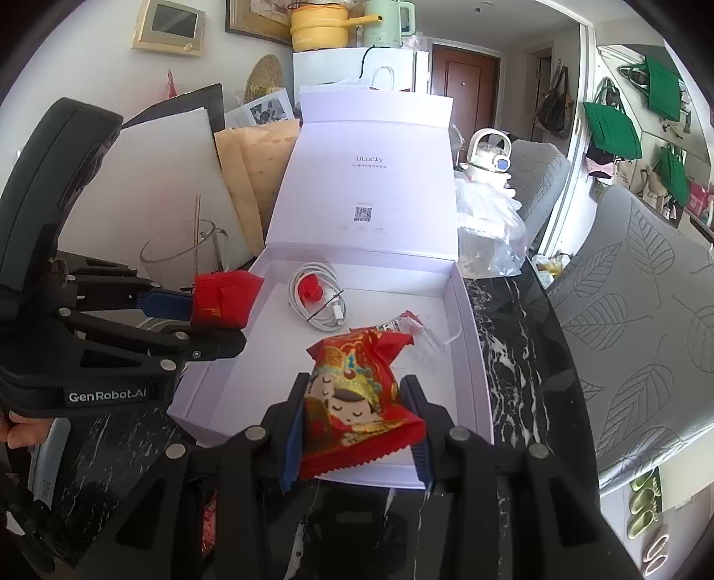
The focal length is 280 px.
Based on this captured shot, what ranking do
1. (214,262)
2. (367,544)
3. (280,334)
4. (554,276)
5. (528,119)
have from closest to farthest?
(367,544)
(214,262)
(280,334)
(554,276)
(528,119)

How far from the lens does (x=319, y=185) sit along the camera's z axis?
317mm

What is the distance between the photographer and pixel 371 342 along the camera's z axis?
4.37 inches

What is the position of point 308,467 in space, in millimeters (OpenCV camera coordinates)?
(-16, 54, 81)

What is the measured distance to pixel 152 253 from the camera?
231 millimetres

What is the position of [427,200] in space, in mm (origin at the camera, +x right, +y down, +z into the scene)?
(86, -130, 302)

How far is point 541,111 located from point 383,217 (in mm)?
2258

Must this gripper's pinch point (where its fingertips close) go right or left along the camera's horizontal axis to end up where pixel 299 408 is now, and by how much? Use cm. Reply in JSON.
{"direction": "left", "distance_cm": 2.0}

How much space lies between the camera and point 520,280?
14.33 inches

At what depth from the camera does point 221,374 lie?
22.5 centimetres

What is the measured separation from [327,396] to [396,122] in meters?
0.399

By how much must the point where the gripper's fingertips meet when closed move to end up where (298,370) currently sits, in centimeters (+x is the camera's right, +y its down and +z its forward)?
(-5.4, 2.1, 11.8)

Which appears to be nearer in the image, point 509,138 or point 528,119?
point 509,138

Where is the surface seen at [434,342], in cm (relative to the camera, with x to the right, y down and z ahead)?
(8.1, 3.5, 27.0)

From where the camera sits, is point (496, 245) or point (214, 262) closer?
point (214, 262)

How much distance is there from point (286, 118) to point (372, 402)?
727mm

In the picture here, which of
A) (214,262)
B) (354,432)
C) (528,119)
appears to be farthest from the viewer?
(528,119)

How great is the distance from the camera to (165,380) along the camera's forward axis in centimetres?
8.2

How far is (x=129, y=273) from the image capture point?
0.132 meters

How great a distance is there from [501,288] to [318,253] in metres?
0.254

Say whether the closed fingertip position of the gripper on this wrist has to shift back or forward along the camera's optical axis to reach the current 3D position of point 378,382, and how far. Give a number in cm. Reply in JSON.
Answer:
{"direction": "back", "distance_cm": 2.8}

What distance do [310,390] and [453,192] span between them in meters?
0.305

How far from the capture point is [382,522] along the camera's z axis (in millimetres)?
152

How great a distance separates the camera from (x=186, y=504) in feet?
0.150

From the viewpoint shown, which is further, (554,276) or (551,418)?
(554,276)

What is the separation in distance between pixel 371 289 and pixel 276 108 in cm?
56.3

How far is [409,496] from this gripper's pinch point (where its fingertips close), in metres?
0.116
